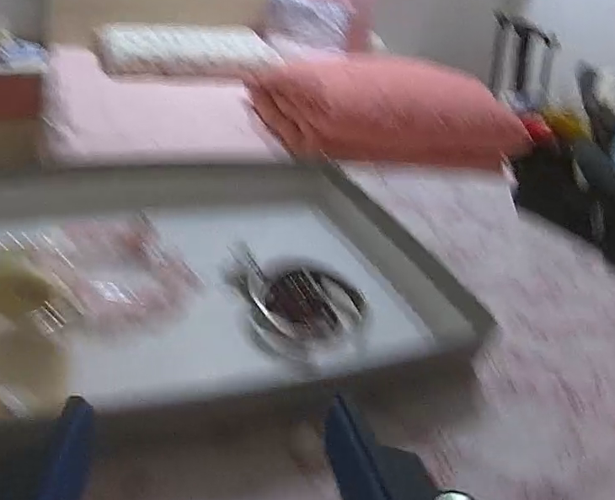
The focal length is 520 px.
- far object the surface at <387, 120> vs the surface at <475, 362>: surface at <387, 120>
- lens-to-surface at <590, 100> distance (centimetres): 190
- distance from the surface at <358, 241> to the surface at <441, 190> (centimetres): 19
- depth of the surface at <24, 160> (centimetres): 170
- the surface at <358, 241> observed depth (centimetres): 37
